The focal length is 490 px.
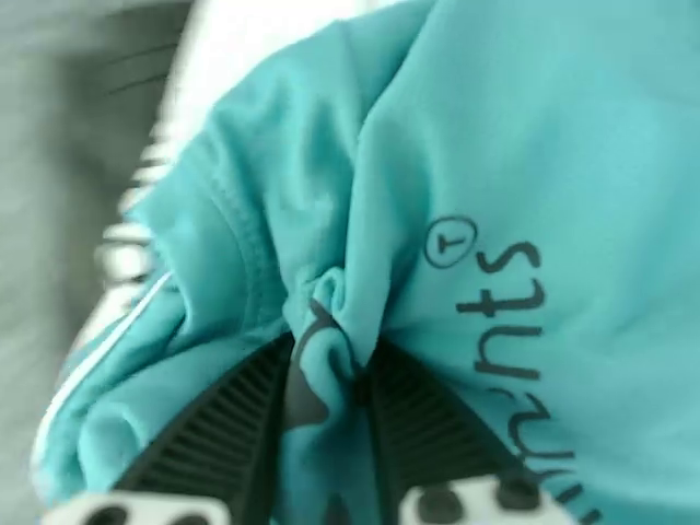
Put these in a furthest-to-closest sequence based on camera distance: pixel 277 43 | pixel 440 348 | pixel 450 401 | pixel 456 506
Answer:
pixel 277 43 → pixel 440 348 → pixel 450 401 → pixel 456 506

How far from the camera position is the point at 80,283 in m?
0.167

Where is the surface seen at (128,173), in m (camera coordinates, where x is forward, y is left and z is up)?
(0.163, 0.072, 0.030)

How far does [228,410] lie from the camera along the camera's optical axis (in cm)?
10.0

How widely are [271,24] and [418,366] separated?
4.55 inches

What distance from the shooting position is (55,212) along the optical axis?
0.165 meters

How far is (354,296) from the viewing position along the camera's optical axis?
0.366 ft

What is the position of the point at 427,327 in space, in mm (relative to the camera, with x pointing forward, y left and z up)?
(126, -20, -16)

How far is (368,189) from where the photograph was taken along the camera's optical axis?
4.34 inches

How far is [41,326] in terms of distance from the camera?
169mm

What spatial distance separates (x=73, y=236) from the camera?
16.6 centimetres

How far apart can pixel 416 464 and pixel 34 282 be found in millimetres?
147

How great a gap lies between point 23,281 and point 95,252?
27 mm

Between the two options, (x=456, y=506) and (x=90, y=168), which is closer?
(x=456, y=506)

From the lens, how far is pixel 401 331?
0.423 ft

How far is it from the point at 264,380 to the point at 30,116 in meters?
0.124

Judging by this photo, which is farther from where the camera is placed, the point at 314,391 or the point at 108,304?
the point at 108,304

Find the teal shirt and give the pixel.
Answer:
[514, 164]
